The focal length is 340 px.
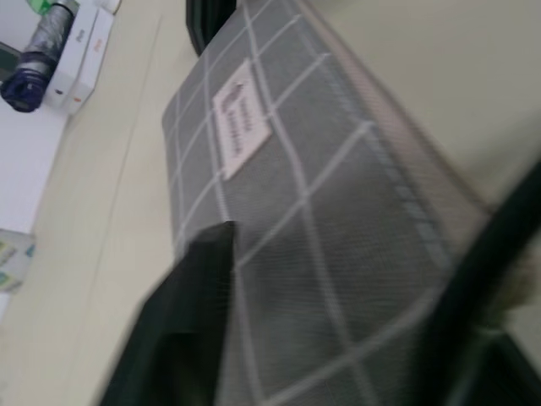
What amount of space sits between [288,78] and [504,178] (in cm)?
7.8

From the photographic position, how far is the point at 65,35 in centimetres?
54.1

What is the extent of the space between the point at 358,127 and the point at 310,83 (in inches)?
1.26

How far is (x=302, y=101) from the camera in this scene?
113mm

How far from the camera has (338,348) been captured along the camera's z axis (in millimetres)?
77

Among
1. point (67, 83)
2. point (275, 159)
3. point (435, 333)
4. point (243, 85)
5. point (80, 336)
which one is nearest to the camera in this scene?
point (435, 333)

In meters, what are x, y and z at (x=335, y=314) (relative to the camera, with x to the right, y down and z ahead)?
(0.016, 0.026, 0.080)

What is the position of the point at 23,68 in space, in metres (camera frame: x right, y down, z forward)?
(-0.365, -0.201, 0.489)

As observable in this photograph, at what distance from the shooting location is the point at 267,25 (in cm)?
15.1

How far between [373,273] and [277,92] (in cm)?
7.9

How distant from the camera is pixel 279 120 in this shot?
0.390 ft

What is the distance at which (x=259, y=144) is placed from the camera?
0.403 feet

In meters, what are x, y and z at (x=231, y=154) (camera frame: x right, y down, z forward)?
(-0.016, -0.020, 0.134)

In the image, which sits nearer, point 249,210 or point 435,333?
point 435,333

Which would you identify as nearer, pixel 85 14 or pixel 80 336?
pixel 80 336

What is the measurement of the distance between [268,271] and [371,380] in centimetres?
3.8

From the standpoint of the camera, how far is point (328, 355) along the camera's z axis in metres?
0.08

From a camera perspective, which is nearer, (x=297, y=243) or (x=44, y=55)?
(x=297, y=243)

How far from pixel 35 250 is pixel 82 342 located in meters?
0.29

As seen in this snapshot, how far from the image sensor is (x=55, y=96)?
520 mm

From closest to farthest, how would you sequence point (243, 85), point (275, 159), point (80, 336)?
point (275, 159) < point (243, 85) < point (80, 336)

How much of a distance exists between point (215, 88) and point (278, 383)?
5.38 inches

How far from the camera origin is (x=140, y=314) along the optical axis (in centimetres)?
7.1
